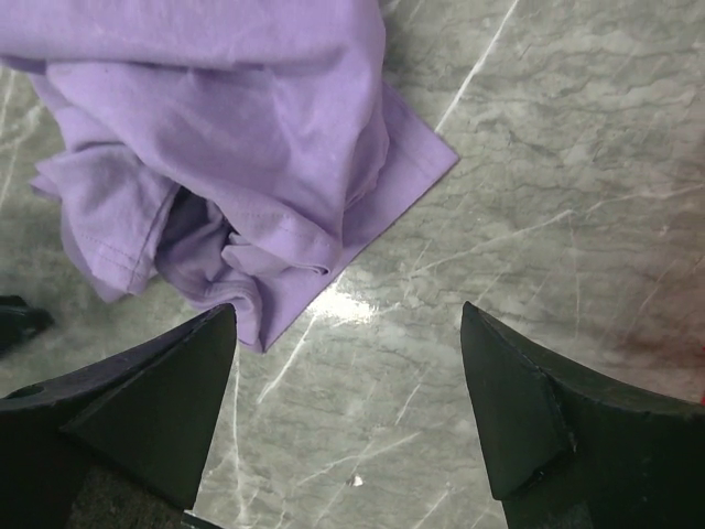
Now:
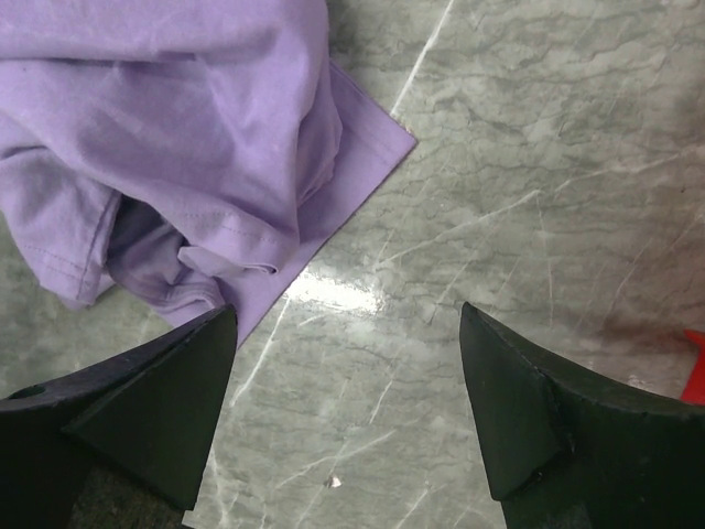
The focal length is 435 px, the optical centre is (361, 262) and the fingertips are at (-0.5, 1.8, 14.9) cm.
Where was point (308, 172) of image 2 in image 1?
[356, 181]
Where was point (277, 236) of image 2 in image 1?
[328, 239]
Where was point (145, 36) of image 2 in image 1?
[224, 47]
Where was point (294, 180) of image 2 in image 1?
[345, 187]
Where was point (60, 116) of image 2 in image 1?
[140, 115]
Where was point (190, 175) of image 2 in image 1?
[248, 177]
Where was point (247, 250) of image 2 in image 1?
[301, 251]
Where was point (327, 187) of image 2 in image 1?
[369, 196]
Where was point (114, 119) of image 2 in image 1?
[187, 121]
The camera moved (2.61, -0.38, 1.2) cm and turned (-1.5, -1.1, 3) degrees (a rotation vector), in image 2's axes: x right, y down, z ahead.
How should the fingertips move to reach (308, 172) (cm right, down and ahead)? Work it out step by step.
Same point in image 1: (356, 181)
Lens distortion: small
Corrected for the turn = (356, 181) rotated by (1.5, 1.1, -3) degrees = (360, 169)
Disparity in x = 360 - 308 = 52 px
Pixels from centre = 360 - 361 = -1 px
Depth = (focal length × move right - pixels from centre × move ahead) / disparity = (435 × 2.61 - (-1) × 1.2) / 52 = (1135.35 - (-1.2)) / 52 = 1136.55 / 52 = 21.9 cm
Right of the camera = (x - centre x) × depth / focal length = (308 - 361) × 21.9 / 435 = -2.7 cm
Down from the camera = (y - centre y) × depth / focal length = (172 - 262) × 21.9 / 435 = -4.5 cm
Offset = (right, down, depth) - fingertips = (-2.7, -4.5, 21.9) - (-0.5, 1.8, 14.9) = (-2.2, -6.3, 7.0) cm
Between the fingers? no
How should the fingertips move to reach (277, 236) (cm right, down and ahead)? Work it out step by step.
Same point in image 1: (328, 239)
Lens distortion: small
Corrected for the turn = (328, 239) rotated by (1.5, 1.1, -3) degrees = (335, 229)
Disparity in x = 335 - 277 = 58 px
Pixels from centre = 335 - 361 = -26 px
Depth = (focal length × move right - pixels from centre × move ahead) / disparity = (435 × 2.61 - (-26) × 1.2) / 58 = (1135.35 - (-31.2)) / 58 = 1166.55 / 58 = 20.1 cm
Right of the camera = (x - centre x) × depth / focal length = (277 - 361) × 20.1 / 435 = -3.9 cm
Down from the camera = (y - centre y) × depth / focal length = (236 - 262) × 20.1 / 435 = -1.2 cm
Offset = (right, down, depth) - fingertips = (-3.9, -1.2, 20.1) - (-0.5, 1.8, 14.9) = (-3.4, -3.0, 5.2) cm
Between the fingers? no
